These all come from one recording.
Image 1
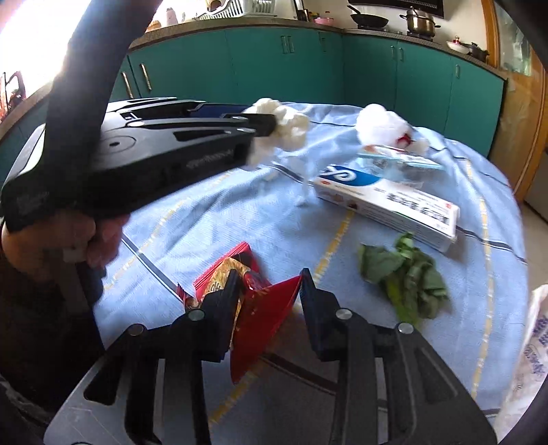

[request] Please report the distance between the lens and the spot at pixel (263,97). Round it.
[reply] The camera is separated from the spot at pixel (263,97) by 83 centimeters.
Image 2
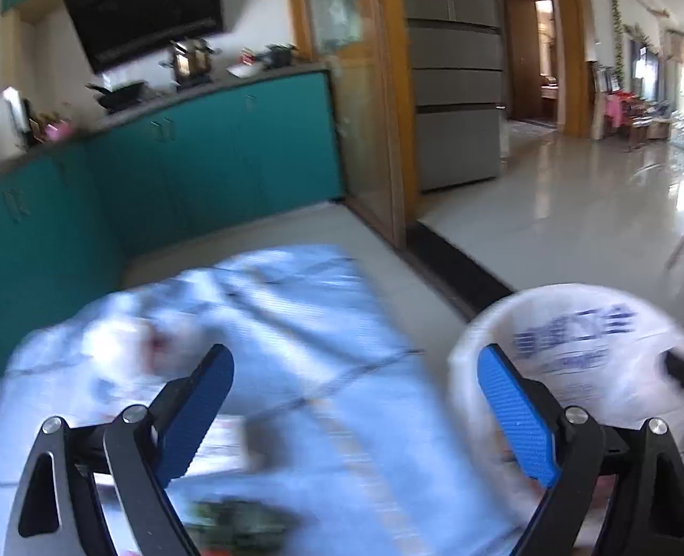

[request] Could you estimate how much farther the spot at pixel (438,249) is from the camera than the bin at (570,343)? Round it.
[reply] Relative to the bin at (570,343), the spot at pixel (438,249) is further back by 98 centimeters.
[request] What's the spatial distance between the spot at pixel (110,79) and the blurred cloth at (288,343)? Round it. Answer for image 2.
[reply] From the spot at pixel (110,79) to the blurred cloth at (288,343) it is 217 centimeters.
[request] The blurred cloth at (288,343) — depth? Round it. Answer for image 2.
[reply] The image puts the blurred cloth at (288,343) at a depth of 29 centimeters.
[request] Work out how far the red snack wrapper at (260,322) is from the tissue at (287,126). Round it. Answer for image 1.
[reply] From the red snack wrapper at (260,322) to the tissue at (287,126) it is 14 centimeters.
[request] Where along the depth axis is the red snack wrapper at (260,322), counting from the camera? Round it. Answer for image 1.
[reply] The scene depth at the red snack wrapper at (260,322) is 10 centimeters.
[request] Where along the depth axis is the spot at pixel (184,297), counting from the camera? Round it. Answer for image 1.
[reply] From the lens, the spot at pixel (184,297) is about 15 centimeters away.
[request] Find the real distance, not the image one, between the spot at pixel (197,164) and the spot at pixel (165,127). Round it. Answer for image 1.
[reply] In the real scene, the spot at pixel (197,164) and the spot at pixel (165,127) are separated by 2 centimeters, point to point.
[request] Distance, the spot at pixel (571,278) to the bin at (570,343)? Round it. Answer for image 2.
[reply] From the spot at pixel (571,278) to the bin at (570,343) it is 96 centimeters.
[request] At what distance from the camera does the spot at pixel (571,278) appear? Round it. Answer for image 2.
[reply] The scene depth at the spot at pixel (571,278) is 105 centimeters.
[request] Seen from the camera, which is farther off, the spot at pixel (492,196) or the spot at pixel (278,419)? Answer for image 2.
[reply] As for the spot at pixel (492,196) and the spot at pixel (278,419), the farther away is the spot at pixel (492,196).
